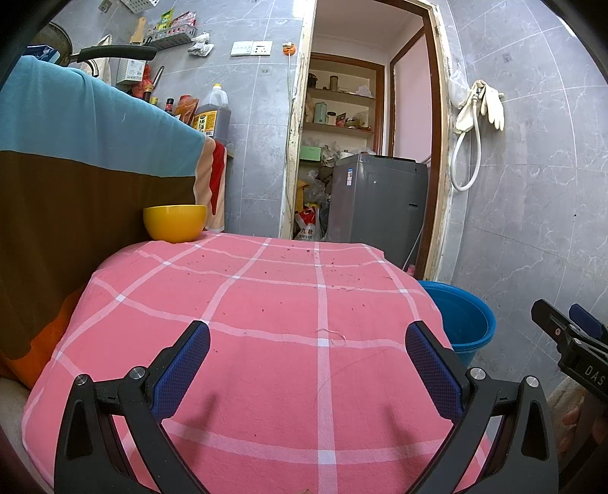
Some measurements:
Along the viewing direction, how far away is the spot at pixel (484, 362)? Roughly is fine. 65 centimeters
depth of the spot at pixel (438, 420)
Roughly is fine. 10 centimeters
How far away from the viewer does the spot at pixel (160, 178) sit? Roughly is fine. 37 centimeters
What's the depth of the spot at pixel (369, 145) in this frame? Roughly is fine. 200 centimeters
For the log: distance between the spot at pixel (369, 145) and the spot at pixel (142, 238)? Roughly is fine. 214 centimeters
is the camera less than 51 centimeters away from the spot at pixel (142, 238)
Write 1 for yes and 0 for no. 1
